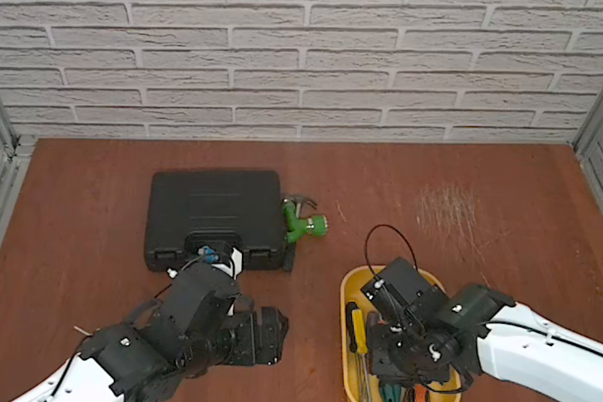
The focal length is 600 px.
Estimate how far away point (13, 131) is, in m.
1.251
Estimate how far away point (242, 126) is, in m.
1.249
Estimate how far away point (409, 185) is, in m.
1.174
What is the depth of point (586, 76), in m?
1.144
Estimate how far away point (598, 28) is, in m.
1.066
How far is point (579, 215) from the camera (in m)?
1.126
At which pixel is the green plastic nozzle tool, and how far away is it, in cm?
(297, 227), 106.6 cm
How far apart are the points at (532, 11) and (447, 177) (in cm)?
33.2
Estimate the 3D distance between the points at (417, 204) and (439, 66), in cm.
26.1
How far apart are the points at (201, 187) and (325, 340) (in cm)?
35.4
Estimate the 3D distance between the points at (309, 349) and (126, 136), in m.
0.596
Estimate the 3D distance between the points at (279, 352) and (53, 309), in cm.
46.5
